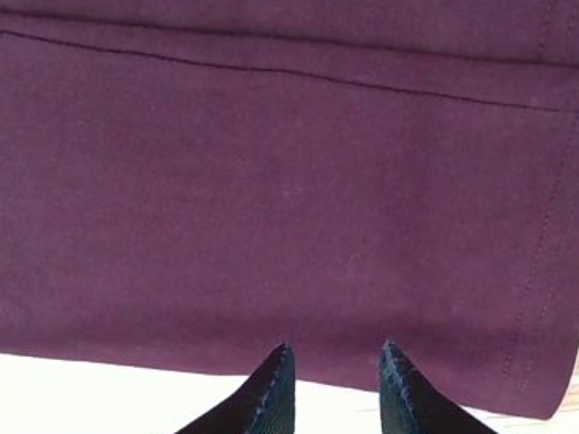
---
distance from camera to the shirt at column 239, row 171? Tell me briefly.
About 7.7 inches from the camera.
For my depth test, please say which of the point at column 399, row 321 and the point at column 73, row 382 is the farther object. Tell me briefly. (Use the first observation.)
That would be the point at column 73, row 382.
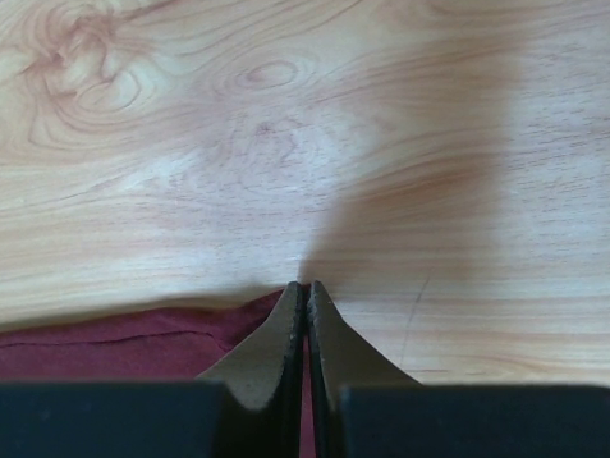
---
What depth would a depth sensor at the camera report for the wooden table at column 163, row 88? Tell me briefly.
About 5.3 inches from the camera.
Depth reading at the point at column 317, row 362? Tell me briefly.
3.4 inches from the camera.
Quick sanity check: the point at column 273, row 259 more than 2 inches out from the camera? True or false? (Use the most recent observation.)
True.
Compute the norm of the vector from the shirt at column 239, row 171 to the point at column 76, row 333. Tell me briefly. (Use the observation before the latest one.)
Around 3.7 inches.
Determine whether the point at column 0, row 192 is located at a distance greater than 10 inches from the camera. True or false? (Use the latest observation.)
False.
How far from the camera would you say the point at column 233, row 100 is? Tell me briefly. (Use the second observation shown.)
It's 5.1 inches away.
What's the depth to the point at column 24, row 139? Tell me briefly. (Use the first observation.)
8.1 inches, roughly.
